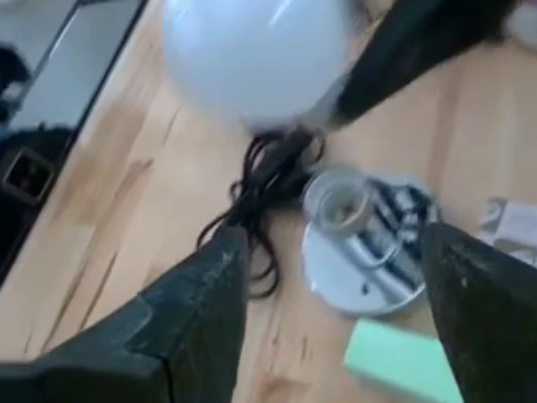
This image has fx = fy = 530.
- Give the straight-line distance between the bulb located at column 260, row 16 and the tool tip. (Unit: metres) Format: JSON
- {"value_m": 0.078}
